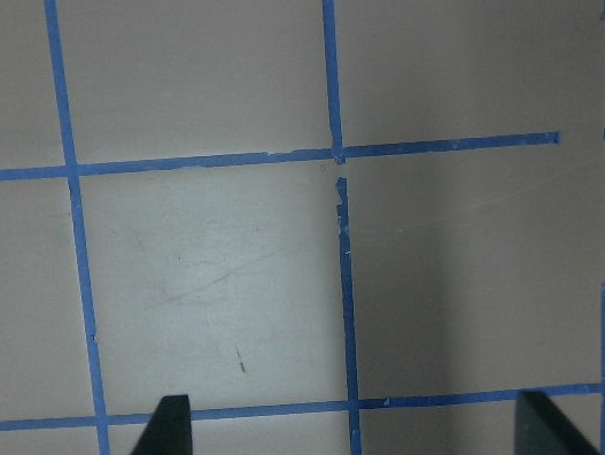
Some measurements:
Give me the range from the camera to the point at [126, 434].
516 millimetres

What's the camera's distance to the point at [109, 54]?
461 millimetres

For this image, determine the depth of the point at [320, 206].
480 millimetres

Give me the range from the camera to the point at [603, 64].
457 millimetres

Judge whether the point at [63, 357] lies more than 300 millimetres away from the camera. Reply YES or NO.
YES

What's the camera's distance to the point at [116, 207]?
482 millimetres

